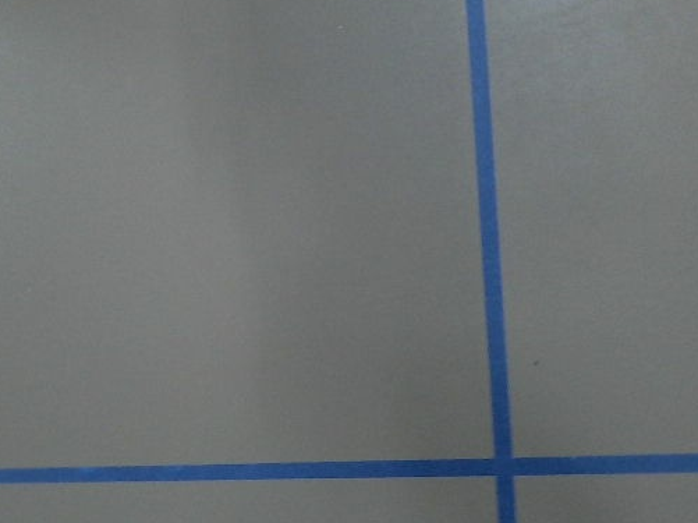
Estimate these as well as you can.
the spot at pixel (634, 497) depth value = 35 centimeters
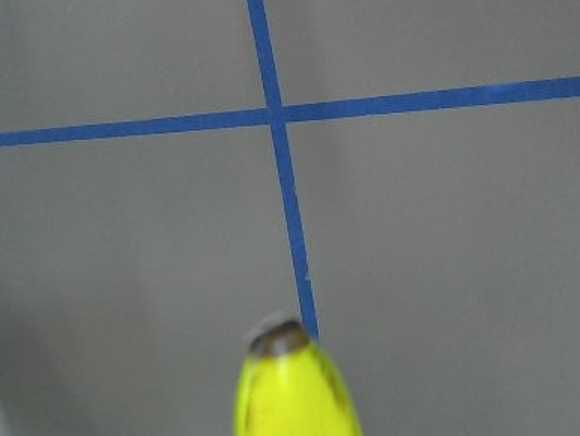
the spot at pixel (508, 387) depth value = 41 centimeters
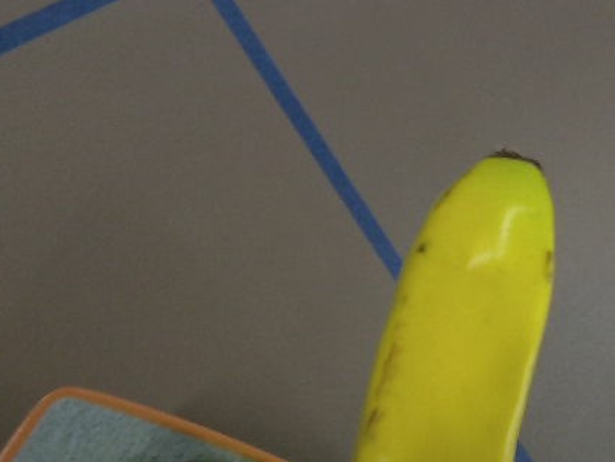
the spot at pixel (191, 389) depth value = 31 centimeters
